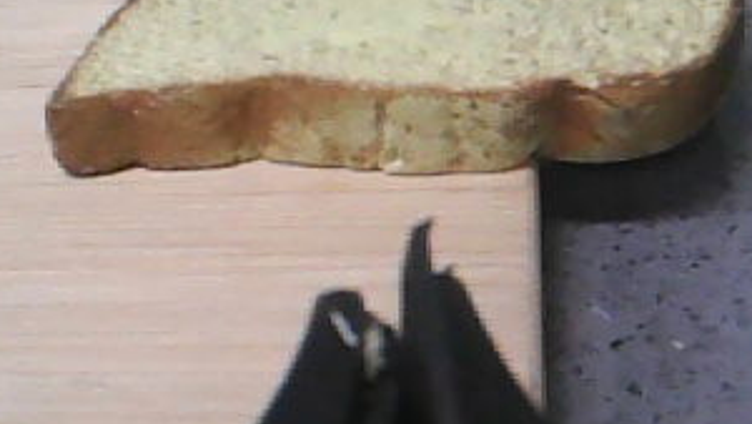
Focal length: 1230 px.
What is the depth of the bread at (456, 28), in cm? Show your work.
True span: about 13.8 cm
Edges: (100, 31), (740, 26)
Apparent span = sqrt((740 - 100)^2 + (31 - 26)^2) = 640 px
Depth = focal length * true span / apparent span = 1230 * 13.8 / 640 = 26.5 cm
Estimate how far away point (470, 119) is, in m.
0.24
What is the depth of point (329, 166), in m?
0.25
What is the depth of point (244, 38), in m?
0.27
